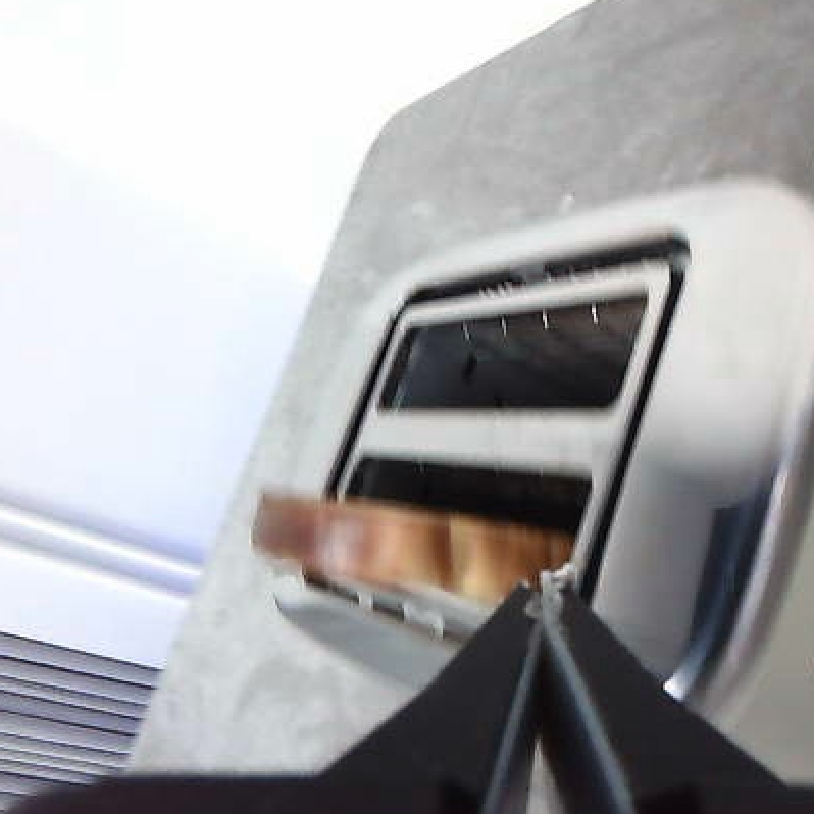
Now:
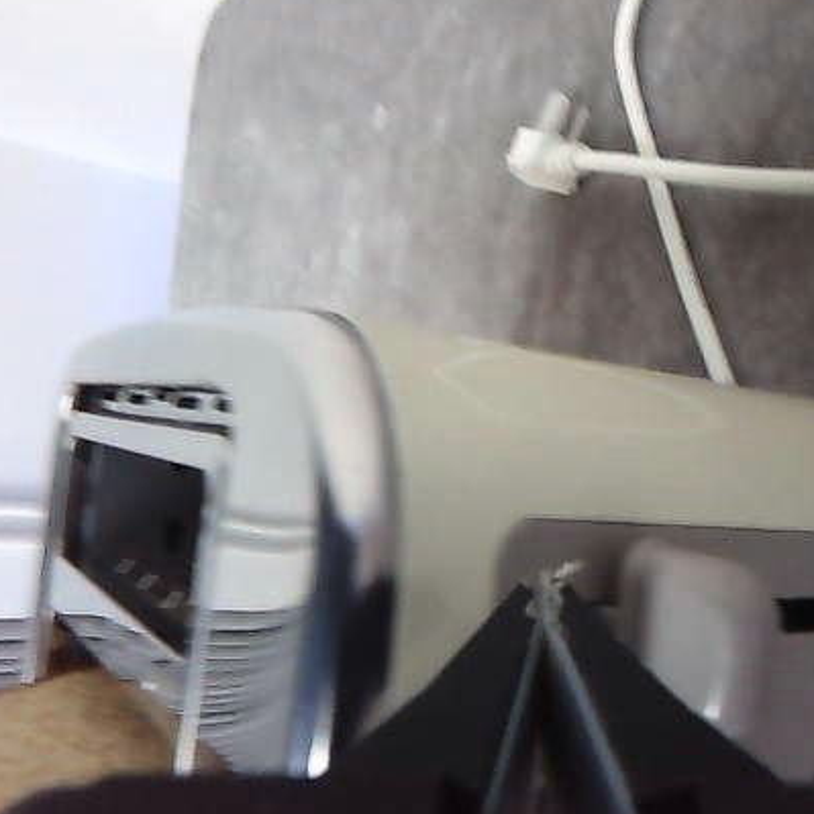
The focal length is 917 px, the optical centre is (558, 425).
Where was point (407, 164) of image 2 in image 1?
hidden
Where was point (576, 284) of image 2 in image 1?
hidden
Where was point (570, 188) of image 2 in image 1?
hidden
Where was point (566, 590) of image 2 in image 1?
on the gripper
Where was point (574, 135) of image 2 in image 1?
hidden
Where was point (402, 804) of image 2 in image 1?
on the gripper
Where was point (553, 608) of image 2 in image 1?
on the gripper
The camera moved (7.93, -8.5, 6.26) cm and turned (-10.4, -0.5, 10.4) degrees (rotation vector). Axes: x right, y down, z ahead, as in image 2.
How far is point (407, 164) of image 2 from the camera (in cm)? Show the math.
Match in image 1: hidden, so can't triangulate
Estimated depth ≈ 53.6 cm
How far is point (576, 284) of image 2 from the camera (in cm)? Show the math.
Match in image 1: hidden, so can't triangulate
Estimated depth ≈ 39.7 cm
